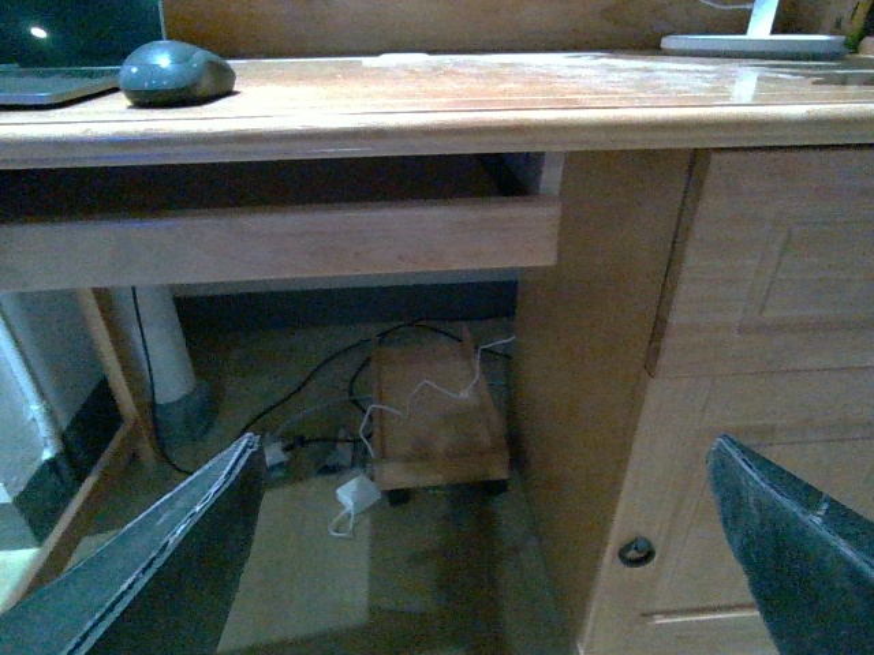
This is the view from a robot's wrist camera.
How far forward until the jaws are level with the mouse? (in inches) Format: JSON -> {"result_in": 13.0}
Before grasping the mouse, does the gripper need to go left? Format: JSON -> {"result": true}
In camera terms, does the TCP go up or down to point at the mouse? Format: JSON -> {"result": "up"}
